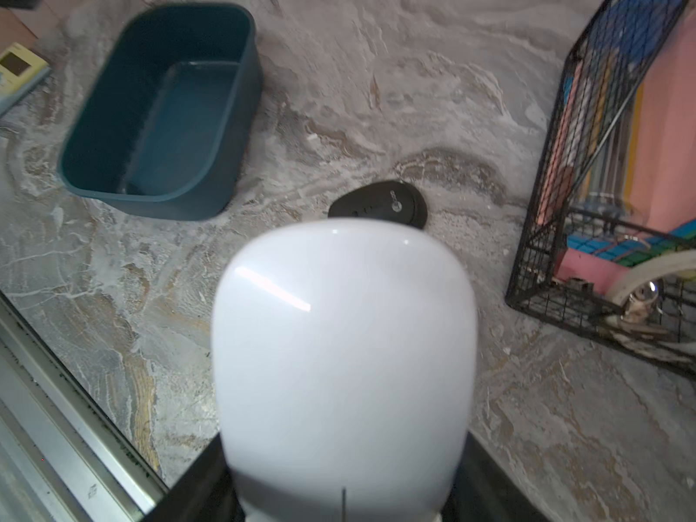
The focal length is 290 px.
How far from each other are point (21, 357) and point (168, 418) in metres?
0.17

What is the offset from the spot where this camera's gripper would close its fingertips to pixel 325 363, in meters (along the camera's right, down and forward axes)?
(-0.004, -0.030, -0.038)

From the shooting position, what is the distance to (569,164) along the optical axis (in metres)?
0.28

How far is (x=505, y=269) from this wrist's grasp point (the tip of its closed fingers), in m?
0.24

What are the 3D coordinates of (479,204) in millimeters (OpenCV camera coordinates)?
(134, -54, 300)

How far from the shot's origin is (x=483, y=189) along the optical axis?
305 mm

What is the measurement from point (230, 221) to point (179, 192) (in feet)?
0.22

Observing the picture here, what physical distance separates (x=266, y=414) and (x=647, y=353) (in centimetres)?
31.2

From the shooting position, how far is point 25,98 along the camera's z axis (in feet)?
1.34

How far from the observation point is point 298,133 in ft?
1.14

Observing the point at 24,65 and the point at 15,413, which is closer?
the point at 15,413

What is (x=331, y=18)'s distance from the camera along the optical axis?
40.5cm

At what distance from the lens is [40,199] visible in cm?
34.9

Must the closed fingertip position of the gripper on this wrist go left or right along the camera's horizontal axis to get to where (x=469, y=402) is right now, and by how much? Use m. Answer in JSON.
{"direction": "right", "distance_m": 0.026}

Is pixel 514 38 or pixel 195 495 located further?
pixel 514 38

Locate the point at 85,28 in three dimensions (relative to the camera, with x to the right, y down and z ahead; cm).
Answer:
(-41.2, -34.1, 44.9)

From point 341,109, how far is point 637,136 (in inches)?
11.22

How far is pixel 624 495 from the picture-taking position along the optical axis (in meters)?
0.22

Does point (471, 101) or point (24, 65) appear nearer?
point (471, 101)

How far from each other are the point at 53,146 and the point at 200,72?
0.690 feet

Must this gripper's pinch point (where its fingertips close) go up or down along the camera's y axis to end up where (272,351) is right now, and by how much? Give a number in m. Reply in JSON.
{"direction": "up", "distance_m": 0.032}

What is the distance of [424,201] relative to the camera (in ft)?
0.94

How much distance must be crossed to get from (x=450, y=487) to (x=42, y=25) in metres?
0.76

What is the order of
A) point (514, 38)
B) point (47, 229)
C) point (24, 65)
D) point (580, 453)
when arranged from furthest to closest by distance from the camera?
point (24, 65) → point (514, 38) → point (47, 229) → point (580, 453)

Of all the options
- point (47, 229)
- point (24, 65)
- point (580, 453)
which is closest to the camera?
point (580, 453)

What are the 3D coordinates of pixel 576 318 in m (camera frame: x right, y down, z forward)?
(0.199, 0.047, 0.257)

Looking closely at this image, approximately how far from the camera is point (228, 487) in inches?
2.74
